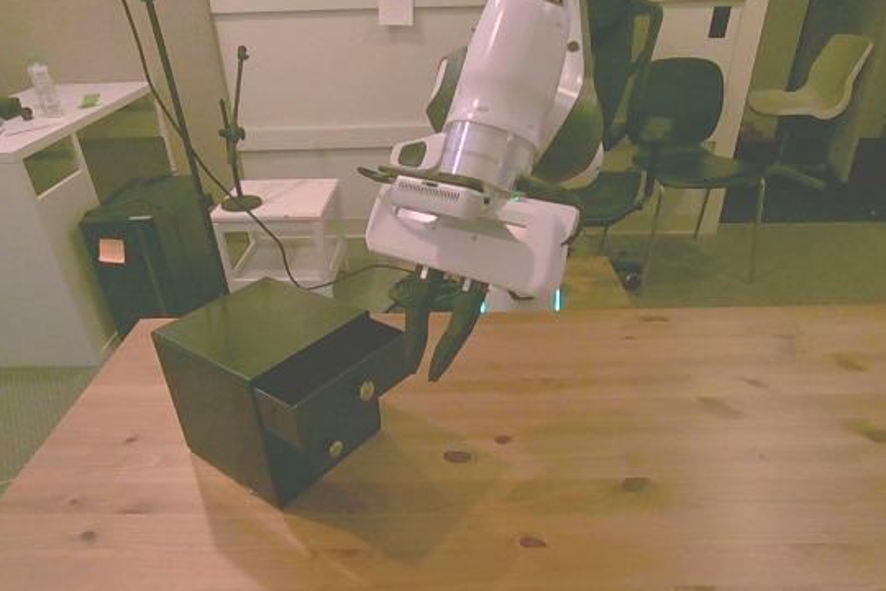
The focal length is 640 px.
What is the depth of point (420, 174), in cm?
58.8
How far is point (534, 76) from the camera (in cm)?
53.5
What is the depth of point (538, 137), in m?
0.560
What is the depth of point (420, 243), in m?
0.592
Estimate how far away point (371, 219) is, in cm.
62.2
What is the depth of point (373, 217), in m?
0.620
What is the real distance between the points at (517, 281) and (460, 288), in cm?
5.9
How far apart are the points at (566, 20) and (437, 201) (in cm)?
18.5
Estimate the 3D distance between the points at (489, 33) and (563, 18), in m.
0.064
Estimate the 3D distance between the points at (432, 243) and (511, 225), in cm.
7.8
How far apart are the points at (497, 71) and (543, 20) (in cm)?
5.6
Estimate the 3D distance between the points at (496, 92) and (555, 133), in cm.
11.6
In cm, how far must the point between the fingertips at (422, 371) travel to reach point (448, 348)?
4.1
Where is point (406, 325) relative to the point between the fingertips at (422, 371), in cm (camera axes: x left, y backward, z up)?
1.5, -0.1, 4.3
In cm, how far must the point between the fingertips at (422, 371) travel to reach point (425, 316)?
5.3
